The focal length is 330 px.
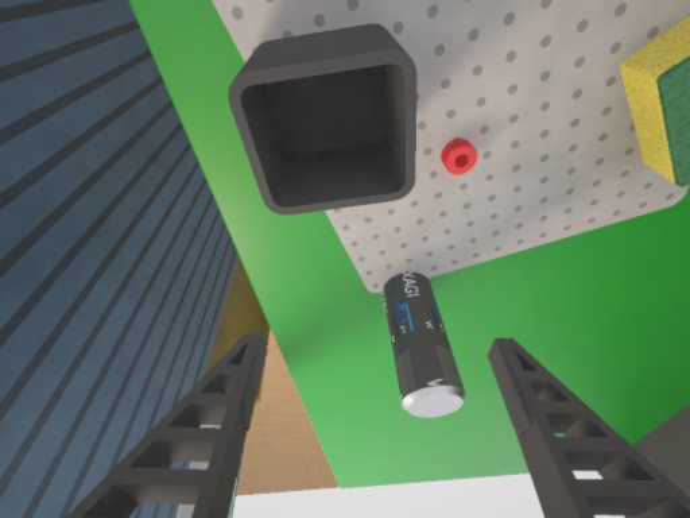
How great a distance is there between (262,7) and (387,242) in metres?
0.207

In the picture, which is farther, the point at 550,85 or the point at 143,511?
the point at 143,511

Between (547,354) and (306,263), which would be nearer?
(306,263)

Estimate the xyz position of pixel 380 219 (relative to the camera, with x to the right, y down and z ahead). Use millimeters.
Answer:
(33, -37, 307)

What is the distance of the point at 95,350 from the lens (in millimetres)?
517

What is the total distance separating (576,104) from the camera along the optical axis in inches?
9.63

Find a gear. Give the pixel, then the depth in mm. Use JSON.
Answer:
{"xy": [461, 161], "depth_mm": 264}

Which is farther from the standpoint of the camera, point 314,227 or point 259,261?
point 259,261

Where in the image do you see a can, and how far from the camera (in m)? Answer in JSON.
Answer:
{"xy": [421, 348], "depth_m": 0.283}

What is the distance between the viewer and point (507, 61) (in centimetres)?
22.3

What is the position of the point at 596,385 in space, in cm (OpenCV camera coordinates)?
(42.7, 21.4, 56.3)

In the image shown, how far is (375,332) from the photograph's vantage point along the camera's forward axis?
43.0cm

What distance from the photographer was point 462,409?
1.986ft

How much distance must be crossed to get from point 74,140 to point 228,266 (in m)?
0.603

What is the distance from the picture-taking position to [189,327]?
2.633 feet

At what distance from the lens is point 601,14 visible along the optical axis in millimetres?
208

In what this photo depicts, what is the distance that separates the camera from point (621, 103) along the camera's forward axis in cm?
24.5

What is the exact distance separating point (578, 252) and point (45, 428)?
675 millimetres

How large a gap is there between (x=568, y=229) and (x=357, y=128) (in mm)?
235

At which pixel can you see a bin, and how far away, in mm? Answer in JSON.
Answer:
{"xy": [329, 119], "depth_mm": 241}
